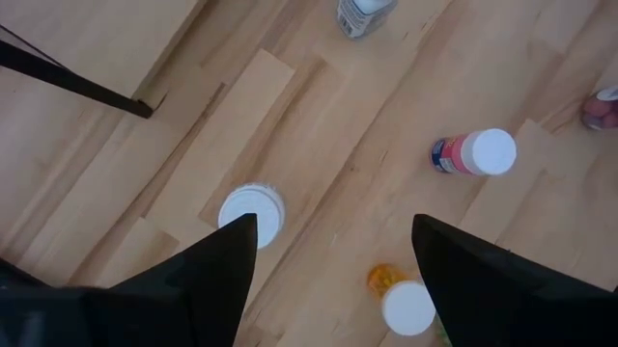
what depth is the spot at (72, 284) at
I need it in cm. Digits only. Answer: 30.1
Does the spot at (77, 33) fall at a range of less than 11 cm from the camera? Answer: No
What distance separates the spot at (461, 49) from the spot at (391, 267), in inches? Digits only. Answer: 9.5
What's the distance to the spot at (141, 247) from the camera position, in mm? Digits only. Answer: 306
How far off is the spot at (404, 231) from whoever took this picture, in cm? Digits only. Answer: 33.0
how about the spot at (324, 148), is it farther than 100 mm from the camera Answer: Yes
